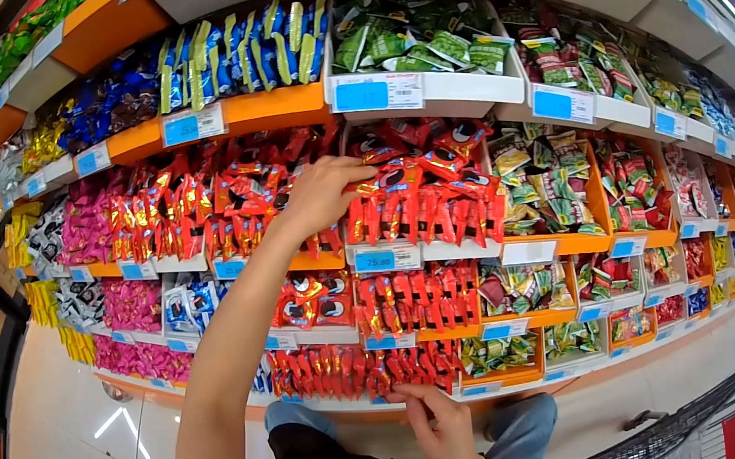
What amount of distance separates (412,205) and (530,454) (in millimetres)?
569

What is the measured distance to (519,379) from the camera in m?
0.635

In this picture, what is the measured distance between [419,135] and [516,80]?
0.661 feet

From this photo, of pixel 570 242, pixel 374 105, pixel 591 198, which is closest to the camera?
pixel 374 105

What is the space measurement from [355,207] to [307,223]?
0.294 ft

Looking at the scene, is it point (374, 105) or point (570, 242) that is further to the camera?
point (570, 242)

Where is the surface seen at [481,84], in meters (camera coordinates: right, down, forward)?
(0.119, -0.157, 0.292)

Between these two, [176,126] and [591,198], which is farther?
[591,198]

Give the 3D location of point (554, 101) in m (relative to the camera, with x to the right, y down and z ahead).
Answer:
(0.208, -0.149, 0.283)

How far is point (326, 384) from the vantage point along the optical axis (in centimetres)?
61.7

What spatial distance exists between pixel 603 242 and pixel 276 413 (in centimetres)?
74.4

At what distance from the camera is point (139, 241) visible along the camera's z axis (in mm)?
406

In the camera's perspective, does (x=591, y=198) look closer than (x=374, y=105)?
No

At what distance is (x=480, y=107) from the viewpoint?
37.7 cm

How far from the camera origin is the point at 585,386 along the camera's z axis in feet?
2.738

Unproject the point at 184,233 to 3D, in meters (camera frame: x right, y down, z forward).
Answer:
(-0.274, 0.003, 0.407)

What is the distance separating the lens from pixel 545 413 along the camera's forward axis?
529mm

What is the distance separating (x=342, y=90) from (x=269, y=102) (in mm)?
80

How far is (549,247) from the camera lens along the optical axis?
406 mm

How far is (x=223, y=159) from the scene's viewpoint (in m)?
0.472

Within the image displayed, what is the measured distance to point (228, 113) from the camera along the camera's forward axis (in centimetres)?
31.0

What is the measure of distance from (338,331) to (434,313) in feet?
0.554

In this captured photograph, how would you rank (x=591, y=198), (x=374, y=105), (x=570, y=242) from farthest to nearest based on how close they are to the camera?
1. (x=591, y=198)
2. (x=570, y=242)
3. (x=374, y=105)
